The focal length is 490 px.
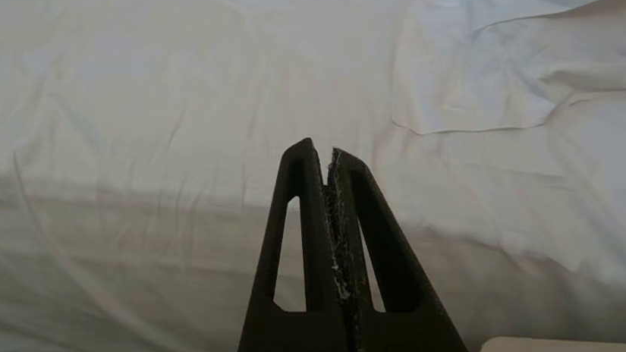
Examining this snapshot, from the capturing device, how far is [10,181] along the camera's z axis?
35.2 centimetres

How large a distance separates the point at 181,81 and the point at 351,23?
17.8cm

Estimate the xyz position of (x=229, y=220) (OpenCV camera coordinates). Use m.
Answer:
(-0.060, 0.031, 0.346)

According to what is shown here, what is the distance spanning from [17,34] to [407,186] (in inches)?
15.60

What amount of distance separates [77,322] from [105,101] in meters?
0.194

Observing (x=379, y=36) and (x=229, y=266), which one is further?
(x=379, y=36)

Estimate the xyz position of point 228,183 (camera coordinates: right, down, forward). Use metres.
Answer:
(-0.061, 0.005, 0.346)

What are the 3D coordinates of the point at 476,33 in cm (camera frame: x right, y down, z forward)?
(13.4, -11.8, 41.3)

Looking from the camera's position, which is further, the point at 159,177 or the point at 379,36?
the point at 379,36

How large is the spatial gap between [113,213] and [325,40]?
24.1 centimetres

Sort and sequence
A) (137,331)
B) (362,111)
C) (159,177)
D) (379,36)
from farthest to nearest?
(379,36)
(137,331)
(362,111)
(159,177)

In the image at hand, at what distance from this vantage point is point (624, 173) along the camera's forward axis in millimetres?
356

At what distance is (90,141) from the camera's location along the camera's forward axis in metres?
0.365

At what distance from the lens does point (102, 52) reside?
0.436m

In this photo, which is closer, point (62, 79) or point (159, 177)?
point (159, 177)

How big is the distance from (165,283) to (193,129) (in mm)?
122

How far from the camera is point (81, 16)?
49.0cm

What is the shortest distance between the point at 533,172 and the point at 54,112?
366mm

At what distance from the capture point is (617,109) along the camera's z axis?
15.17 inches

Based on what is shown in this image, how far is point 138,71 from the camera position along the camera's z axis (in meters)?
0.414

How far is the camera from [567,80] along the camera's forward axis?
380mm

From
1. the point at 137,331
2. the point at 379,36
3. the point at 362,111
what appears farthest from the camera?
the point at 379,36

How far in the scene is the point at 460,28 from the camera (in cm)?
44.8
